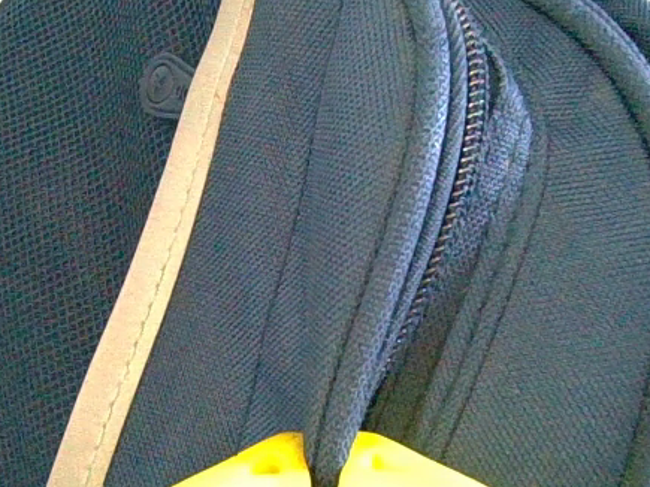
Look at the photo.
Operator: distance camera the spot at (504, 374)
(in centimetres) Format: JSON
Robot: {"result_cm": 10.4}
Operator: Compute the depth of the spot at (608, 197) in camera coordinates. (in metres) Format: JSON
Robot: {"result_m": 0.109}
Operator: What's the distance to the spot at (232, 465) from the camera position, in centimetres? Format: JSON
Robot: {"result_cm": 8.0}
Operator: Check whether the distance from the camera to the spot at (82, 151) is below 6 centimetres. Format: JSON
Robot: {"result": false}
